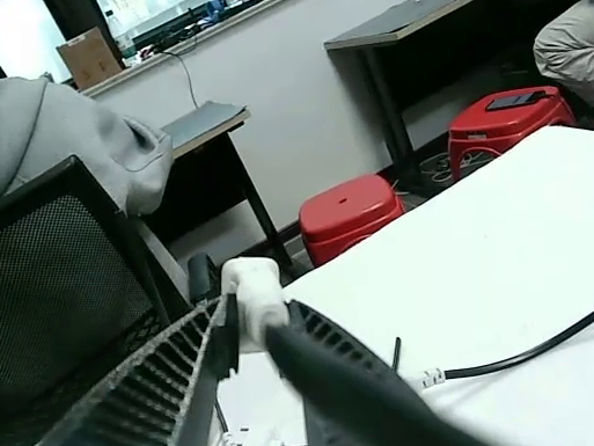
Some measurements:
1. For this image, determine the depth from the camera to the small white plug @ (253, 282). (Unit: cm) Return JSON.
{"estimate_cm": 13.2}
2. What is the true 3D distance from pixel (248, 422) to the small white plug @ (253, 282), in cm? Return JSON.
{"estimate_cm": 26.6}
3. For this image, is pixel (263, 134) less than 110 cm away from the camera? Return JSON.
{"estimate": false}
